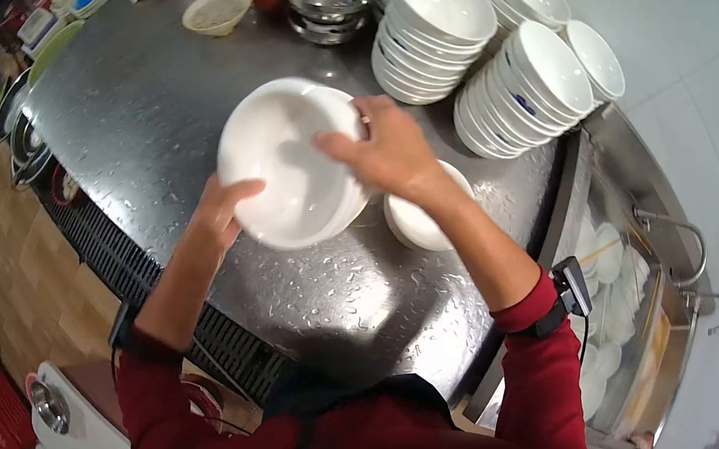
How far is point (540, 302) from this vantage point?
255mm

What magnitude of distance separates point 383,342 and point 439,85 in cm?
46.2

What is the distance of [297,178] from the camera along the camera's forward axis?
1.127ft

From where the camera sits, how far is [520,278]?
0.837 feet

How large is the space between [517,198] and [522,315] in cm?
40.4

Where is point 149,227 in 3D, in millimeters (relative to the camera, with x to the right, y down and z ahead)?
(-382, 4, 450)

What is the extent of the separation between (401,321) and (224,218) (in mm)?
338

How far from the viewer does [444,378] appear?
1.586 ft

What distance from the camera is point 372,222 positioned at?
0.512 metres

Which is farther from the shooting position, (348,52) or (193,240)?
(348,52)

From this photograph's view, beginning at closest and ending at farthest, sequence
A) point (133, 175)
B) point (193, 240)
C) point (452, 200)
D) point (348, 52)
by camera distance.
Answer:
point (452, 200), point (193, 240), point (133, 175), point (348, 52)

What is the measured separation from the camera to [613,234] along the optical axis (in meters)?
0.604

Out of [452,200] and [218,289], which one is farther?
[218,289]

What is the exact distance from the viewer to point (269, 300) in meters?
0.466

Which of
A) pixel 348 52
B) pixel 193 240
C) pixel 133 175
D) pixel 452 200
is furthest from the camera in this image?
pixel 348 52

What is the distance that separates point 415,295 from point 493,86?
37.6 cm

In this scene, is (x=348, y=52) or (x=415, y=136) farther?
(x=348, y=52)

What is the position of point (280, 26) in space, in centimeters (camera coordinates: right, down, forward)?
(-19.0, -49.0, 60.5)

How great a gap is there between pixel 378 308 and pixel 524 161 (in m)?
0.469

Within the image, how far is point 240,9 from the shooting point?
497 millimetres

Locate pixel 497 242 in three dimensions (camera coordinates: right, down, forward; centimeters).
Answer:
(12.5, 1.6, 25.0)

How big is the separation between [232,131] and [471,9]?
42.3cm

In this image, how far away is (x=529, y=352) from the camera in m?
0.246
